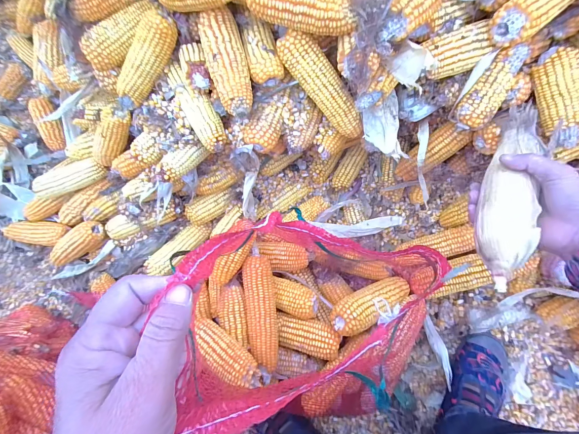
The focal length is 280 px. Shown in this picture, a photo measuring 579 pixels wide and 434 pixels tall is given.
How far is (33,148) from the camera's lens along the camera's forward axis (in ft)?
1.95

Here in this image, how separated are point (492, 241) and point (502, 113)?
0.771 ft

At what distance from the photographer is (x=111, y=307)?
0.15 meters

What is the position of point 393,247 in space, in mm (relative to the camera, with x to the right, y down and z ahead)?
(206, 60, 563)

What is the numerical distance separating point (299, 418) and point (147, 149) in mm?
520

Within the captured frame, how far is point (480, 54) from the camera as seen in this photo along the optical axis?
0.37 meters

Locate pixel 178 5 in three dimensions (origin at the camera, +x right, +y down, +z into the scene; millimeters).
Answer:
(-139, -265, 351)

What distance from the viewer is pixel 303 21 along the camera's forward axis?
32.3 cm

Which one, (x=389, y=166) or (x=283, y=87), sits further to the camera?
(x=389, y=166)

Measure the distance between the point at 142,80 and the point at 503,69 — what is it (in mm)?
492

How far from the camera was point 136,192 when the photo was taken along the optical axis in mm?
501

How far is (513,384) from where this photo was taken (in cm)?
49.7

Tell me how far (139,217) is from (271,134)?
11.96 inches

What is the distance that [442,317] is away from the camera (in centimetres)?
52.2

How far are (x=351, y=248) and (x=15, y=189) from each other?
0.70 m

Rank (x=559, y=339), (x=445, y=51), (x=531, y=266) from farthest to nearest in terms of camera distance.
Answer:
1. (x=559, y=339)
2. (x=531, y=266)
3. (x=445, y=51)

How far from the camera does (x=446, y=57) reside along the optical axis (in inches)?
14.05

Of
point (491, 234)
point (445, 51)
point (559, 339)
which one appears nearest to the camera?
point (491, 234)

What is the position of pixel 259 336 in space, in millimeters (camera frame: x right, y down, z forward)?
(-47, 184, 443)

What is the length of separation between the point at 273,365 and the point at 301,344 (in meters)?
0.06

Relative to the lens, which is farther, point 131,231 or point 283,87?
point 131,231

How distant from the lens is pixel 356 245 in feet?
1.30

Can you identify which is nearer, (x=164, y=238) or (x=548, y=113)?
(x=548, y=113)
